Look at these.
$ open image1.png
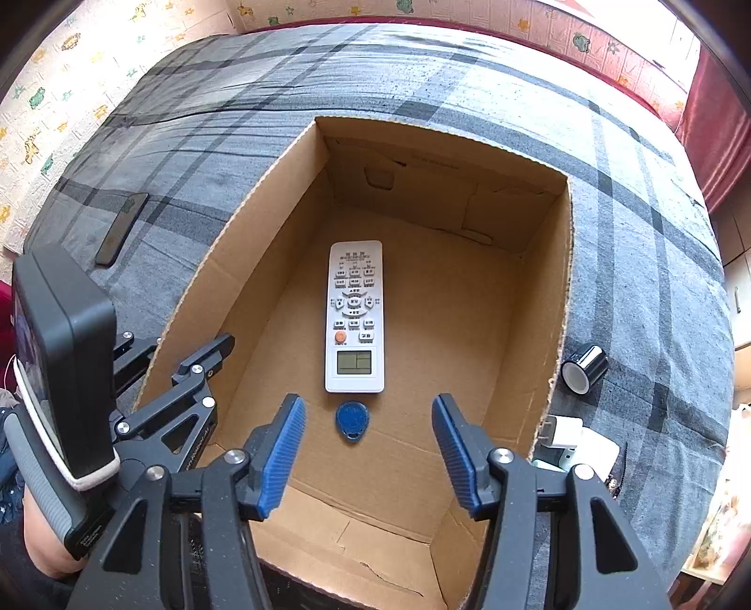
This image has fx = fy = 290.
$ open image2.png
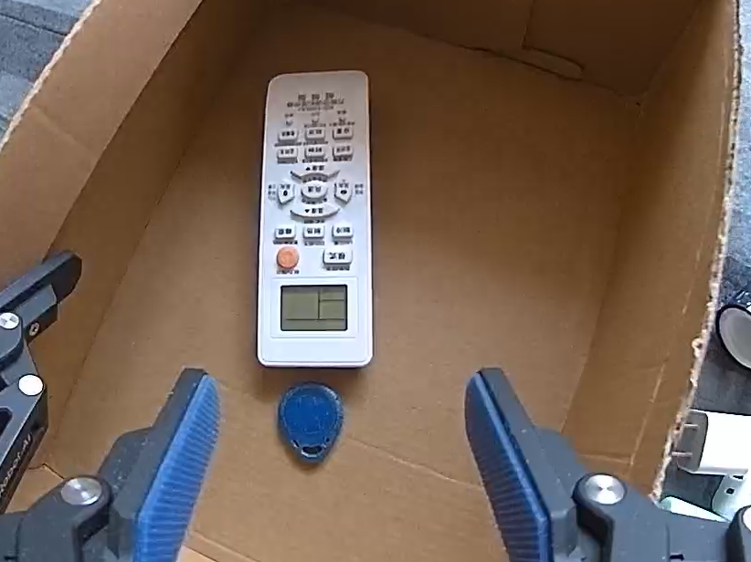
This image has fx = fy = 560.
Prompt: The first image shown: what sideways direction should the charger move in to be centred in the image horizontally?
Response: Left.

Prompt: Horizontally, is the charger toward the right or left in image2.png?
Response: Right.

